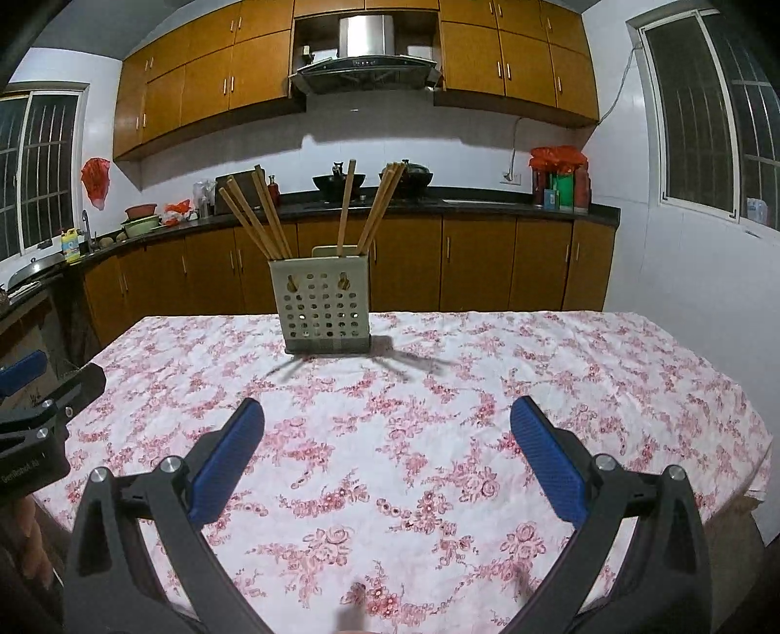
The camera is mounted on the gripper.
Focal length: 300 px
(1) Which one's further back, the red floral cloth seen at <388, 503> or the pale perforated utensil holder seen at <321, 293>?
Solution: the pale perforated utensil holder
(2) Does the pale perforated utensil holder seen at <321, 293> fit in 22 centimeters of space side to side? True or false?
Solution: true
